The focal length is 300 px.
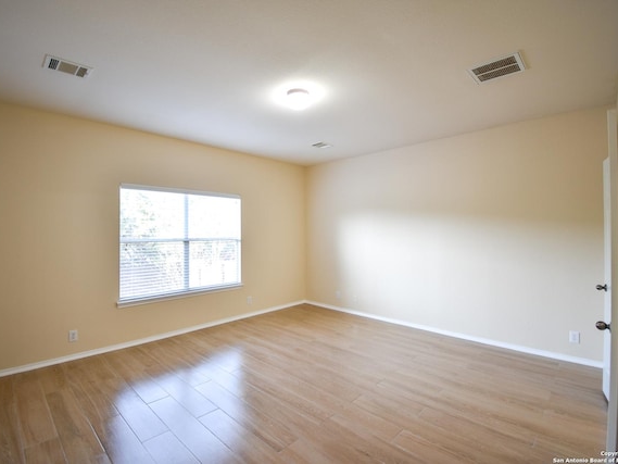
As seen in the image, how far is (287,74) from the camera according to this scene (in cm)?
256

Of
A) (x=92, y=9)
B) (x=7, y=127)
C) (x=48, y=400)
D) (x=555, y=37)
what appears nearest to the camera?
(x=92, y=9)

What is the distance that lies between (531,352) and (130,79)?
513 cm

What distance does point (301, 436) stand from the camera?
7.11ft

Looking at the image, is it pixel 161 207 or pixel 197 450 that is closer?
pixel 197 450

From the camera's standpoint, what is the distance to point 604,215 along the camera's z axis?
3.02 metres

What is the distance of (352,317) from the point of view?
5.18m

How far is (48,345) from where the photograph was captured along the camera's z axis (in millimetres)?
3203

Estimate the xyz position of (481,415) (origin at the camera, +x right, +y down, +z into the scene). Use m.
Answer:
(1.36, 1.45, 2.45)

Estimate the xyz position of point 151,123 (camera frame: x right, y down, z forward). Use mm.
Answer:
(-1924, -1325, 3641)

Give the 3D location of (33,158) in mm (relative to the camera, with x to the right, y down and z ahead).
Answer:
(-2944, -788, 3140)

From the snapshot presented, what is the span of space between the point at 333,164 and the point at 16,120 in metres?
4.42

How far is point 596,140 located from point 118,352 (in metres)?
5.88

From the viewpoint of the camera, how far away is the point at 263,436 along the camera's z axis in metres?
2.15

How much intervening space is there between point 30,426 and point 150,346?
1.61 metres

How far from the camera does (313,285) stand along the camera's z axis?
610cm

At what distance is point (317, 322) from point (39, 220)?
384 cm

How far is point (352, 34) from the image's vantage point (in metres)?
2.05

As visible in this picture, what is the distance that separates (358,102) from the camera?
3.14m

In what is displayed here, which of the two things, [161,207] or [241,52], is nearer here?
[241,52]

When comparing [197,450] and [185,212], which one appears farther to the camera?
[185,212]

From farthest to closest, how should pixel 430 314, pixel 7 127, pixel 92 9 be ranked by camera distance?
pixel 430 314, pixel 7 127, pixel 92 9

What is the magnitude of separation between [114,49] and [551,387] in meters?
4.66
